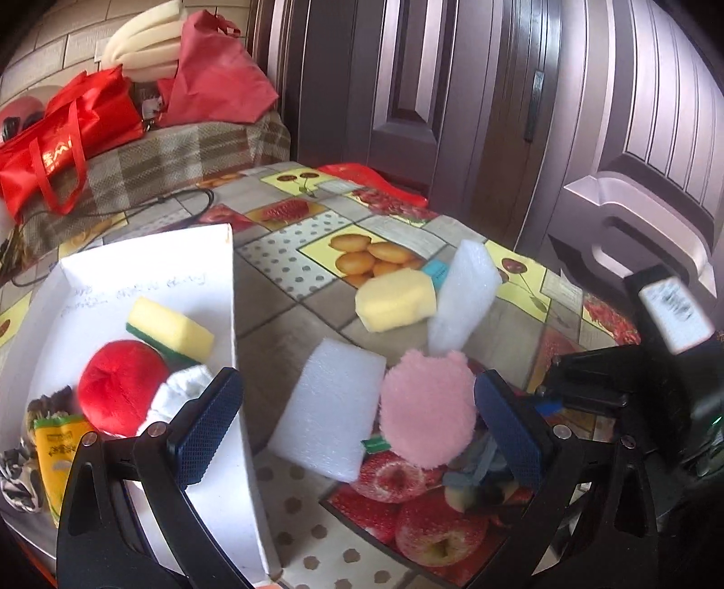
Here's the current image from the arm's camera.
Operator: From the camera's point of view, which is nearer: the upright foam block at x=461, y=298 or the fruit-print cloth at x=316, y=253?
Robot: the upright foam block
Operator: Which is at less depth: the yellow sponge at x=396, y=298 or the flat white foam block at x=326, y=412?
Robot: the flat white foam block
Operator: How far is pixel x=343, y=189 beyond pixel x=186, y=382 as seen from the camera? A rough figure will do.
Robot: 338 millimetres
Operator: Distance of the pink plush at x=428, y=403 from the lens? A rough figure will do.
Robot: 144 millimetres
Operator: What's the range from the camera to the white sock at x=174, y=394? A rough figure will do.
Robot: 116 millimetres
Operator: hey which is further back, the yellow-green sponge at x=169, y=328 or pixel x=358, y=74
Robot: pixel x=358, y=74
